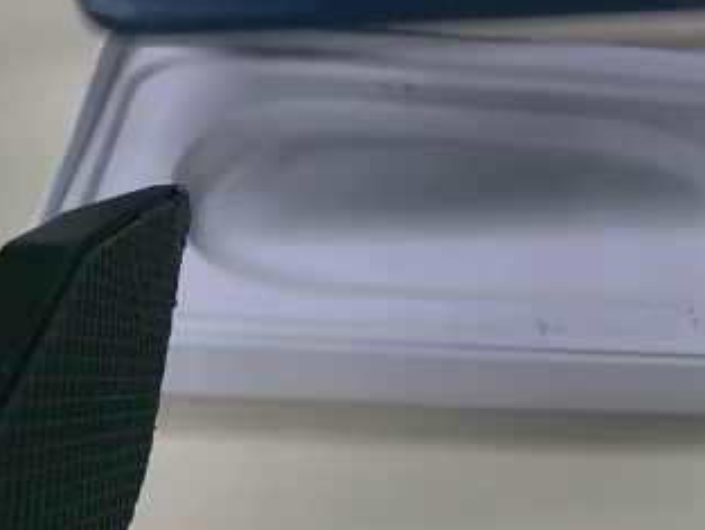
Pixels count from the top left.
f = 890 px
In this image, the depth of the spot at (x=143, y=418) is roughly 3.5in.
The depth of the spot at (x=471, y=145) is 8.8in.
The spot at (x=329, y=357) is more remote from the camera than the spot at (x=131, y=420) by 3.8in.
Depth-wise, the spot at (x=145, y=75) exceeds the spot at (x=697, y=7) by 1.9in.
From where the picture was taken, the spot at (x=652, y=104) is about 8.9in away.
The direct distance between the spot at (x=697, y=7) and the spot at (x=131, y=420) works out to 5.8in.
